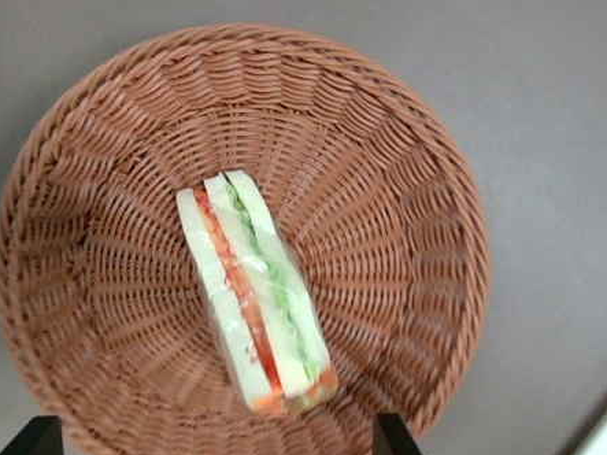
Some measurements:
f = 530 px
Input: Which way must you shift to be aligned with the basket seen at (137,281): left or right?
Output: Left
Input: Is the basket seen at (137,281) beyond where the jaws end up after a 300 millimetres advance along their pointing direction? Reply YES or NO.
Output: NO
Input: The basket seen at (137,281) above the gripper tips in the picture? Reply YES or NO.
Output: YES
